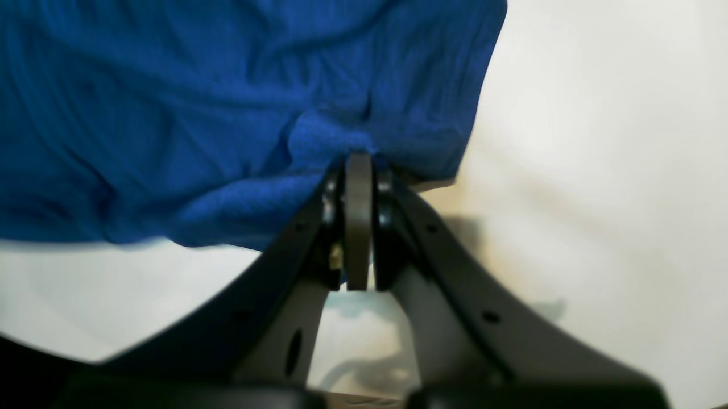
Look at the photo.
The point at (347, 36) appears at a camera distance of 20.3 cm.
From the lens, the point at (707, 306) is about 20.9 cm away.
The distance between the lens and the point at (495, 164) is 21.4 cm.
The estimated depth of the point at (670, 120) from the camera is 19.3 cm.
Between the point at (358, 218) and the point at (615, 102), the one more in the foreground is the point at (358, 218).
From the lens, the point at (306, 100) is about 21.0 cm away.
